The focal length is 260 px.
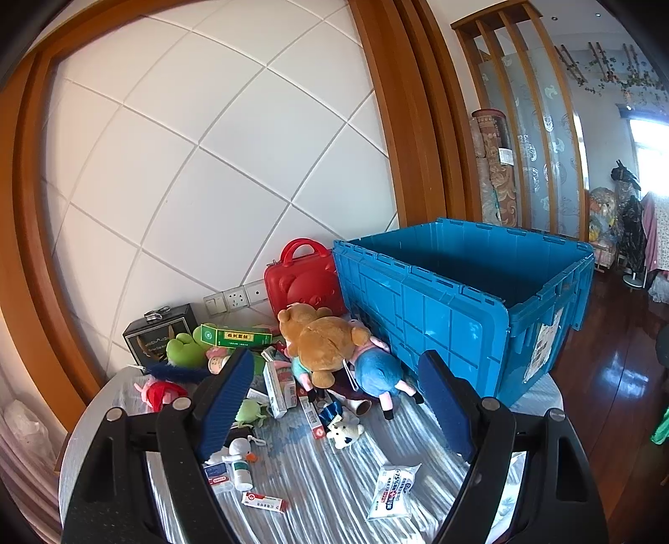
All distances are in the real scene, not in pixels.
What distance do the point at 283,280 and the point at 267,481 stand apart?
607 mm

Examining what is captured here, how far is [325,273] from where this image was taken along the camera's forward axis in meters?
0.867

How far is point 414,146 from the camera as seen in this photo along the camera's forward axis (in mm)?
938

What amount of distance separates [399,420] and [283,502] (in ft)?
0.937

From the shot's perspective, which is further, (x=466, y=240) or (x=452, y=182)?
(x=452, y=182)

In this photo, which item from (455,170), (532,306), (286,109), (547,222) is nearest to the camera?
(532,306)

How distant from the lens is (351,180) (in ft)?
3.265

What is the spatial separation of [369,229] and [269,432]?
87.1 centimetres

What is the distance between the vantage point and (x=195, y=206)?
0.793 metres

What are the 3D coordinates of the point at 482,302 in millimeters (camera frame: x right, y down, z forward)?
(176, 23, 268)

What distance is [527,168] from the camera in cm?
114.6

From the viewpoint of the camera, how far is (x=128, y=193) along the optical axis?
0.668 meters

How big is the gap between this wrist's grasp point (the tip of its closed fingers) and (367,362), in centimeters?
40.0

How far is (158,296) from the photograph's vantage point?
31.86 inches

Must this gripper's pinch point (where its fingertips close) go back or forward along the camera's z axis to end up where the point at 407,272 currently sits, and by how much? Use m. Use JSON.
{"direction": "forward", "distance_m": 0.283}

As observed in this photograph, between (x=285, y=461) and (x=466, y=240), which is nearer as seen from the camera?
(x=285, y=461)

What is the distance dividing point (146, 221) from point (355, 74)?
1050 mm

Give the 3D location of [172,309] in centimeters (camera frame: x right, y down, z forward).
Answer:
(-59.8, 9.7, 81.4)

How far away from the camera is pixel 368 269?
20.94 inches

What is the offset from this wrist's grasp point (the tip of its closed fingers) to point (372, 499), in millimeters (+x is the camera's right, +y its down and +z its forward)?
(65, 323, 181)

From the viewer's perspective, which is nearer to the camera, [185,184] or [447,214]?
[185,184]

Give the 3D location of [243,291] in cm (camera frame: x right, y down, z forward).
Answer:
(-34.1, 3.1, 93.5)

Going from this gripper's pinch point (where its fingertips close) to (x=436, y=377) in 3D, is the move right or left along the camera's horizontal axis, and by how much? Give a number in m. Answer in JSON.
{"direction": "right", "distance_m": 0.044}

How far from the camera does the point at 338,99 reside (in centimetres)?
87.5

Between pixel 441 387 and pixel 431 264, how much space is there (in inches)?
32.81

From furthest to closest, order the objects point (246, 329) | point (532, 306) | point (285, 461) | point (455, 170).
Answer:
1. point (455, 170)
2. point (246, 329)
3. point (285, 461)
4. point (532, 306)

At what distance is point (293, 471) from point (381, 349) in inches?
12.18
